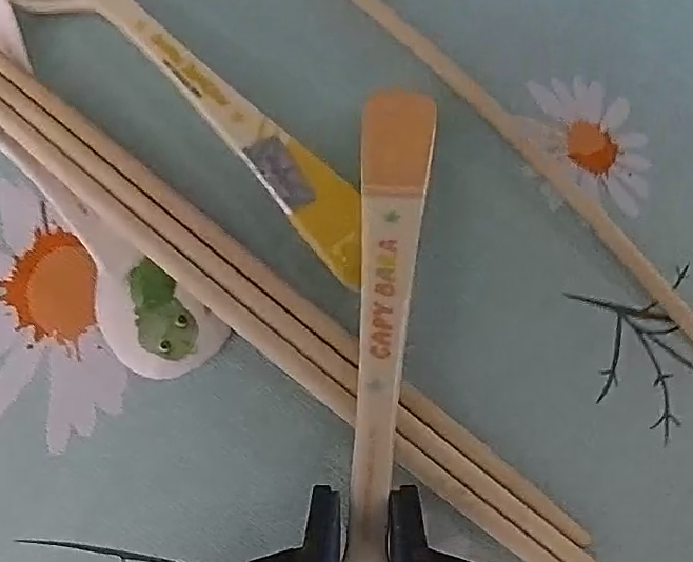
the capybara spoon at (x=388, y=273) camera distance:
13.1 centimeters
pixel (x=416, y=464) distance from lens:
13.3 centimeters
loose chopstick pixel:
(x=471, y=94)
